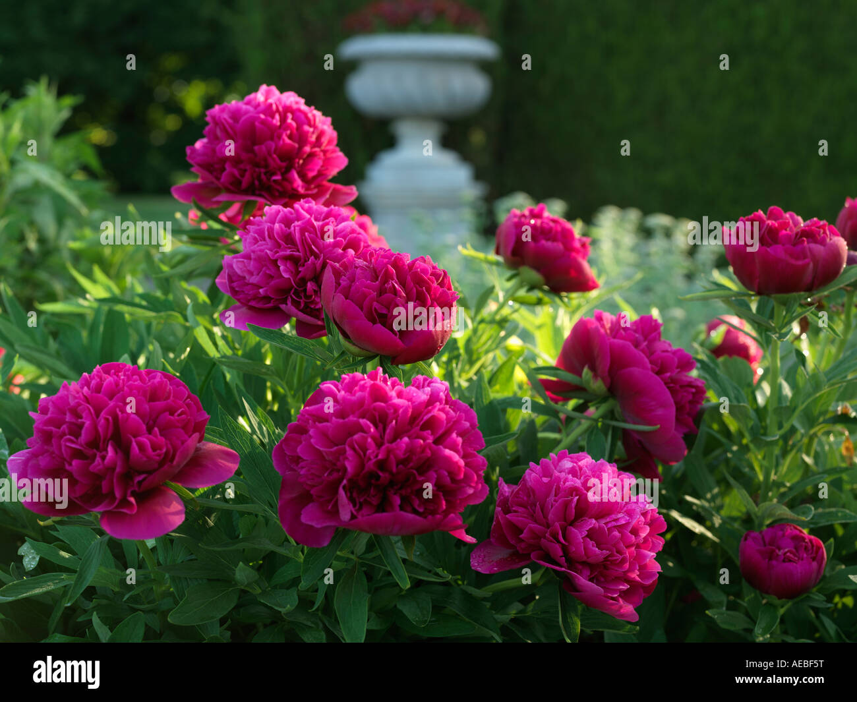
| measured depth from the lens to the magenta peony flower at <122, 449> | 0.87 m. |
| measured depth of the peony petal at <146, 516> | 0.87 m. |
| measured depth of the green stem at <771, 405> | 1.12 m. |
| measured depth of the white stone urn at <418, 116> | 4.72 m. |
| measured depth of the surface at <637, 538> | 0.93 m. |
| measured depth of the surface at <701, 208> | 4.52 m. |
